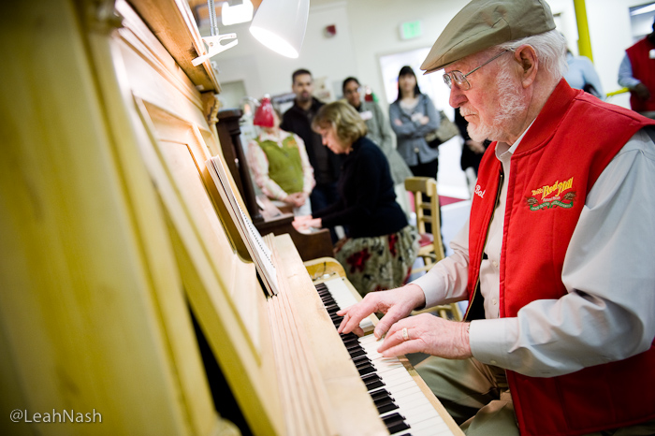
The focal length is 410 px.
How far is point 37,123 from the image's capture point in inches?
20.2

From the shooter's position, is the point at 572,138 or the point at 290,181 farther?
the point at 290,181

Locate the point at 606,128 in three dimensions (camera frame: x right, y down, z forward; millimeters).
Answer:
(684, -219, 999)

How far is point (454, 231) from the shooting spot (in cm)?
539

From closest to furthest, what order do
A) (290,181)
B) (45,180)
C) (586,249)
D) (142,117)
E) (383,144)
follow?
(45,180)
(142,117)
(586,249)
(290,181)
(383,144)

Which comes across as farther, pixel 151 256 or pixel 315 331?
pixel 315 331

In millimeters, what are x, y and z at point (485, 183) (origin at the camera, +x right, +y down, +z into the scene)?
(546, -118, 1412)

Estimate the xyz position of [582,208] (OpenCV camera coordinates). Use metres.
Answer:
(0.62, -0.02, 0.99)

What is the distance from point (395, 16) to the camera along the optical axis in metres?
6.51

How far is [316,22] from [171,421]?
6420 mm

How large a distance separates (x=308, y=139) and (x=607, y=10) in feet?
19.2

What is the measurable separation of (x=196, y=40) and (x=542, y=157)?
99cm

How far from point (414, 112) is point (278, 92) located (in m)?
2.16

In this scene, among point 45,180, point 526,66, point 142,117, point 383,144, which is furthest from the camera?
point 383,144

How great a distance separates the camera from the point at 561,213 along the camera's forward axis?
103 centimetres

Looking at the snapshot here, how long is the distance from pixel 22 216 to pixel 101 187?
0.37 ft

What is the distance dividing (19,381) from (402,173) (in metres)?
5.04

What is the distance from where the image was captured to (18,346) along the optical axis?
1.79 ft

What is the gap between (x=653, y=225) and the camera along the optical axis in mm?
914

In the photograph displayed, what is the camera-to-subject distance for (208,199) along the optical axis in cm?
108

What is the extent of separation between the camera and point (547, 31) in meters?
1.17

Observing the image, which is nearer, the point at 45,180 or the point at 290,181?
the point at 45,180

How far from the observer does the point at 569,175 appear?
1026 mm
